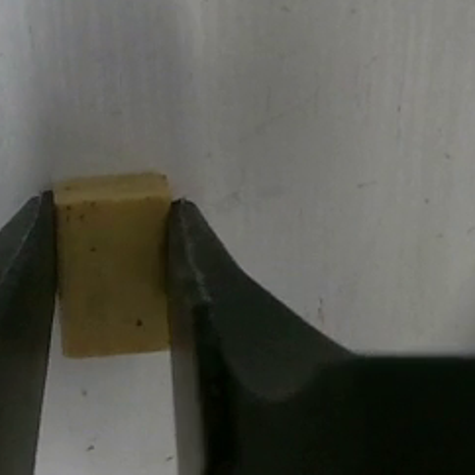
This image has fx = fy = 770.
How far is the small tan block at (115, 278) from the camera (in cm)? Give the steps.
Real size ≈ 3.4 cm
Opposite edges: (111, 177), (119, 353)
Size in pixels = √((119 − 111)² + (353 − 177)²) = 176 px
Distance from the camera = focal length × real size / size in pixels = 770 × 3.4 / 176 = 14.9 cm
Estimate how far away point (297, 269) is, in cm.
15.9
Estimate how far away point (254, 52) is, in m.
0.145
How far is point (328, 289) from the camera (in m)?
0.161
